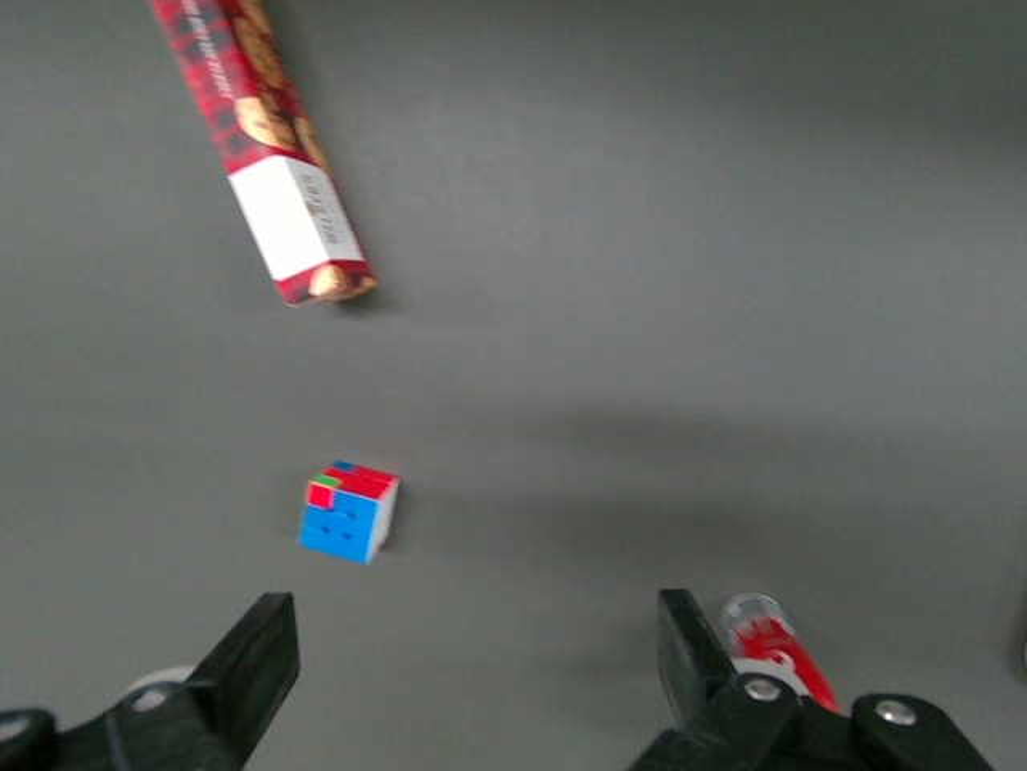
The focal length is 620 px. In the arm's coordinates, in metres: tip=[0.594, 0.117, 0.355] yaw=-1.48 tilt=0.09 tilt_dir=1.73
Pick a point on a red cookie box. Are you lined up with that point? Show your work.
Red cookie box: pixel (222, 39)
Going straight down, the gripper lands at: (536, 386)
Error right in the picture ~ -0.201 m
Error up in the picture ~ 0.239 m
Picture right, in the arm's axes = (cos(yaw), sin(yaw)) = (cos(-1.48), sin(-1.48)) = (0.091, -0.996)
Picture up, in the arm's axes = (-sin(yaw), cos(yaw)) = (0.996, 0.091)
Move = error right * picture right + error up * picture up = -0.201 * (0.091, -0.996) + 0.239 * (0.996, 0.091) = (0.220, 0.222) m
Goal = tip + move = (0.594, 0.117) + (0.220, 0.222) = (0.814, 0.339) m
Distance to move = sqrt(0.220**2 + 0.222**2) = 0.313 m
Lined up (within 0.02 m)? 0.313 >= 0.02, so no
